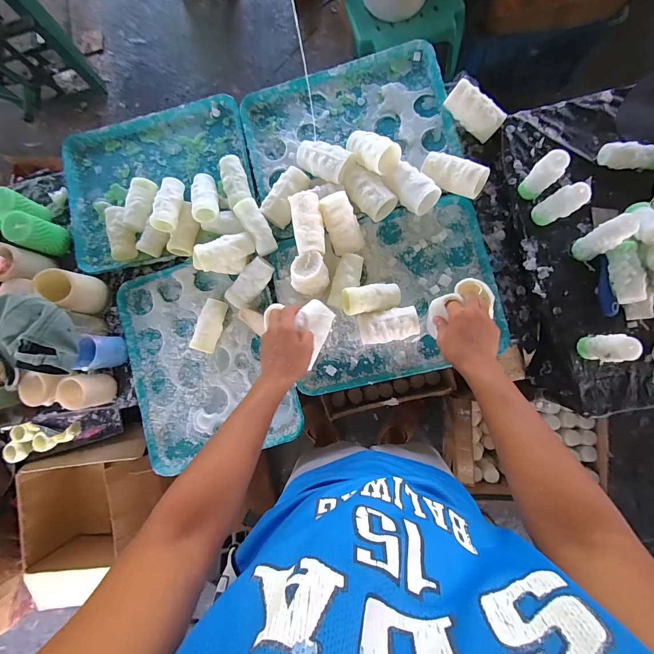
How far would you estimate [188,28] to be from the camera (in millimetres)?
1616

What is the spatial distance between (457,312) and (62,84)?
84.30 inches

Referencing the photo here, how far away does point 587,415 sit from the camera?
0.595 metres

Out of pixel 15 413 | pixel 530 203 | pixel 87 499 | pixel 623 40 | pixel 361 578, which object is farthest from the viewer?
pixel 623 40

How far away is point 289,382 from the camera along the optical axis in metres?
0.512

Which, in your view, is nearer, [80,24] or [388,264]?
[388,264]

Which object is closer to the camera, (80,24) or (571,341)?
(571,341)

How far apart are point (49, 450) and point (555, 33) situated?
2.265 metres

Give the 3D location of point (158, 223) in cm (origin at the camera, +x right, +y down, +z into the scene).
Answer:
(-35.2, -21.5, 68.9)

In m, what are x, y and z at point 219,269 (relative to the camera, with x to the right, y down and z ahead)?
(-0.222, -0.119, 0.686)

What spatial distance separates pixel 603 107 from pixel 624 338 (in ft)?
1.495

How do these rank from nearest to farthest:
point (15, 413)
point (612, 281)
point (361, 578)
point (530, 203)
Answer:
point (361, 578) < point (612, 281) < point (530, 203) < point (15, 413)

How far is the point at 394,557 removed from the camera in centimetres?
29.1

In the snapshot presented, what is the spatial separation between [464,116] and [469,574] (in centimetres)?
75.4

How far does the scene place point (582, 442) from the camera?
1046 millimetres

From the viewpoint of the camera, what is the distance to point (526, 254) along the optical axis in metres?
0.637

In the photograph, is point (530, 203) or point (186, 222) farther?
point (186, 222)

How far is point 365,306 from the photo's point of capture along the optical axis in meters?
0.639

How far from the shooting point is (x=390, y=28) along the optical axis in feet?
3.578

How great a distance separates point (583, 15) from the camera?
1026 mm

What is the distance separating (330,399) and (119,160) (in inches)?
38.04

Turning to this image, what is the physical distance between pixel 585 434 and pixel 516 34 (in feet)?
4.381

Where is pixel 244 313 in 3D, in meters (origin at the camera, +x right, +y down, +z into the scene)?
(-0.171, -0.028, 0.686)
